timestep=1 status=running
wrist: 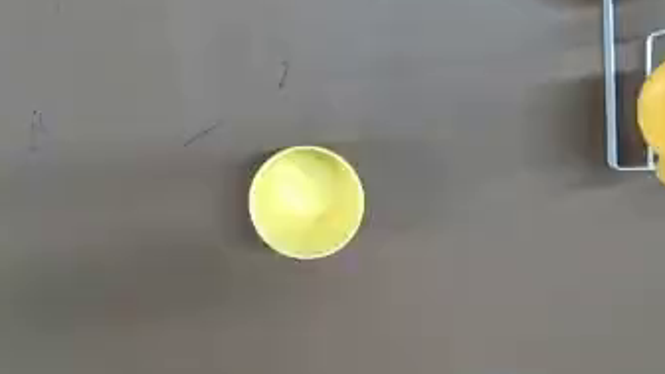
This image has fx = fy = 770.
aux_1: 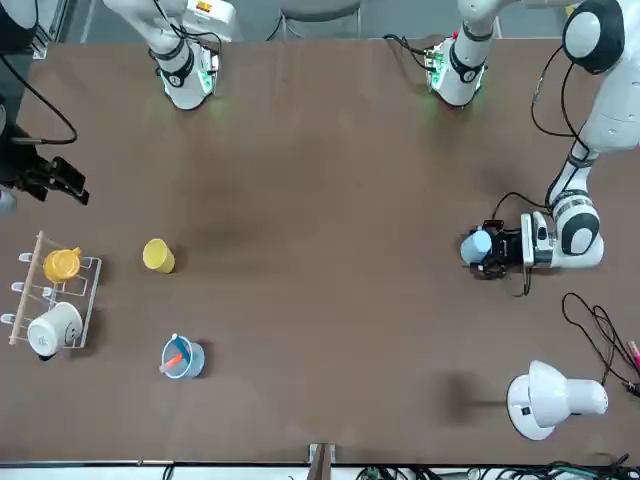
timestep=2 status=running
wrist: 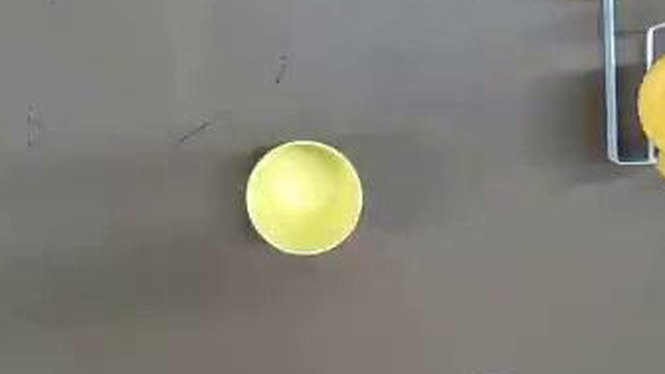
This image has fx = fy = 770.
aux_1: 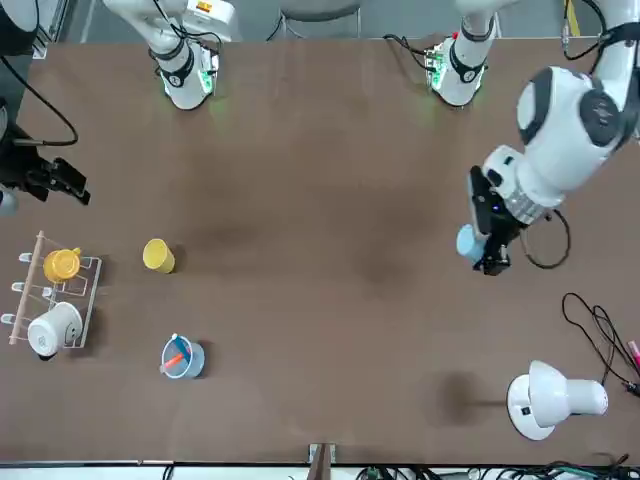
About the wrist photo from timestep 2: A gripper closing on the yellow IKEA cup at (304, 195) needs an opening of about eight centimetres.
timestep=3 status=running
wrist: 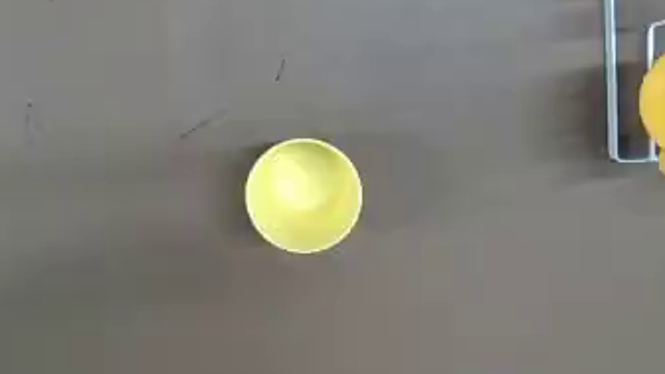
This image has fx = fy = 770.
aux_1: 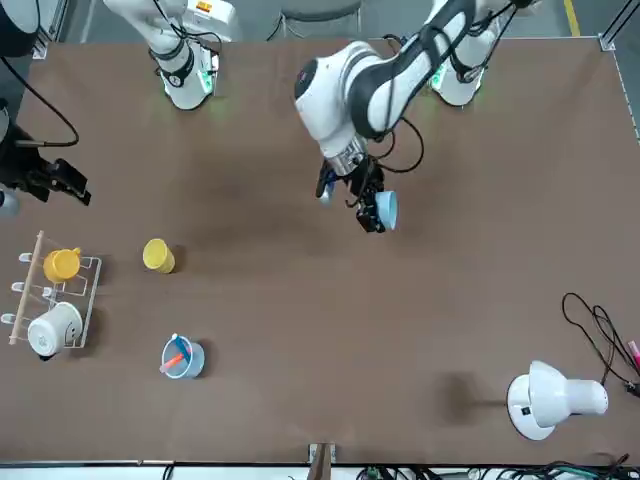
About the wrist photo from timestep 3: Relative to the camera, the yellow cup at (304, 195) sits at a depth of fifty-six centimetres.
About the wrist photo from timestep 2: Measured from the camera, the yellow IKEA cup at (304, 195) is fifty-six centimetres away.
